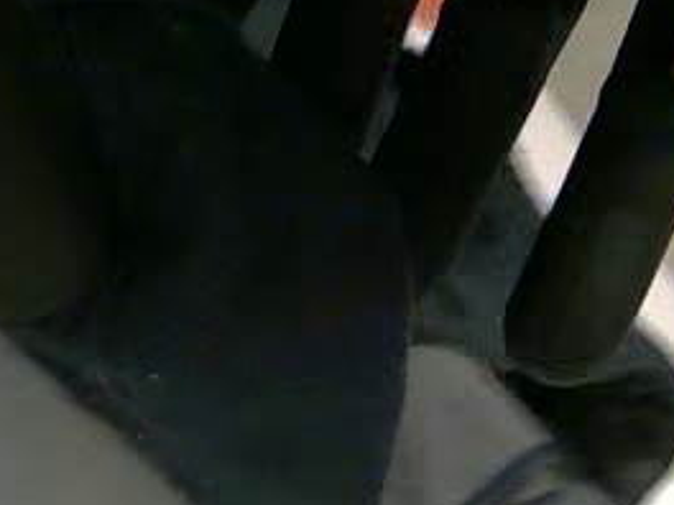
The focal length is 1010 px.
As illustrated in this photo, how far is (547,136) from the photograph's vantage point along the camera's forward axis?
666mm

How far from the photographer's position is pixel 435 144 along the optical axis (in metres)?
0.145

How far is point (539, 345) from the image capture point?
13.5 cm

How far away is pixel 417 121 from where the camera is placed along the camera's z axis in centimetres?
14.5

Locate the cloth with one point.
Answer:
(213, 309)

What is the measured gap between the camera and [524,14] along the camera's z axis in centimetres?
13.9

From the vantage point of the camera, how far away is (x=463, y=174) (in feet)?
0.480
